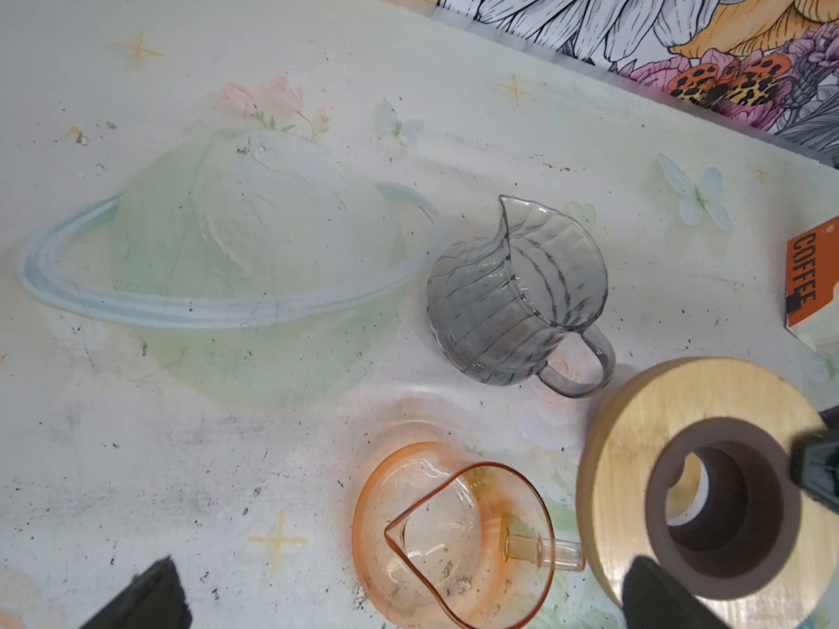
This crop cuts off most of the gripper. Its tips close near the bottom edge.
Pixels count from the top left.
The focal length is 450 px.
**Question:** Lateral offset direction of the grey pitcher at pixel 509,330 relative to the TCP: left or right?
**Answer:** right

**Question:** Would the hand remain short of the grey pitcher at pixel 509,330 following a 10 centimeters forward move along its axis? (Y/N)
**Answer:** Y

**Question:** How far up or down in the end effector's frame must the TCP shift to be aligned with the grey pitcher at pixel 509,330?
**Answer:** 4.1 centimeters down

